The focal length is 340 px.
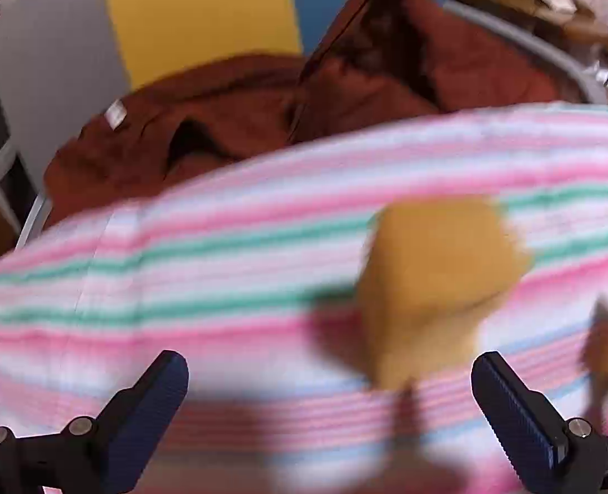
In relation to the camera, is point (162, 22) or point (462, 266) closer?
point (462, 266)

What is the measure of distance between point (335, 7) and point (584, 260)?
0.689m

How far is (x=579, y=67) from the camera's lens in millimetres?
388

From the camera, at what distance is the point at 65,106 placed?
594 mm

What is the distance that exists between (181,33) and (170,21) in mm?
39

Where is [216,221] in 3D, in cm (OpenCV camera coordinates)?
(-6.1, -1.8, 23.2)

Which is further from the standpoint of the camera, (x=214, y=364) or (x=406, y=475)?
(x=214, y=364)

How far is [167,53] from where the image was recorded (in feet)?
1.946

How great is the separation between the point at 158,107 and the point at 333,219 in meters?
0.547

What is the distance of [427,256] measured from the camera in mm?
103

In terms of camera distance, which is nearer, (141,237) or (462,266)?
(462,266)

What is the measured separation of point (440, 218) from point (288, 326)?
0.098 m

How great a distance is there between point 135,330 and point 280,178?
14.7 centimetres

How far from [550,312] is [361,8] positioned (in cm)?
55.5

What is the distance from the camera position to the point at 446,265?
100 mm

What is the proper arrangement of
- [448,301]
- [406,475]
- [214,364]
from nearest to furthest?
[448,301] < [406,475] < [214,364]

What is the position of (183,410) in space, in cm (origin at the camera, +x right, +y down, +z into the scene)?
(-6.2, 8.2, 15.1)

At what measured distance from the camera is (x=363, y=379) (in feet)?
0.492

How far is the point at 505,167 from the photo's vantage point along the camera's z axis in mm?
226

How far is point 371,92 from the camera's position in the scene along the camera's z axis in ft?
1.198

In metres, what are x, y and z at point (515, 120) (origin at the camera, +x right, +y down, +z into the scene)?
(0.200, -0.124, 0.264)

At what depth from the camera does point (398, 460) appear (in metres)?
0.123

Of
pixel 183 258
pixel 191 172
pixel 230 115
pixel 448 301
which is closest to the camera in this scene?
pixel 448 301
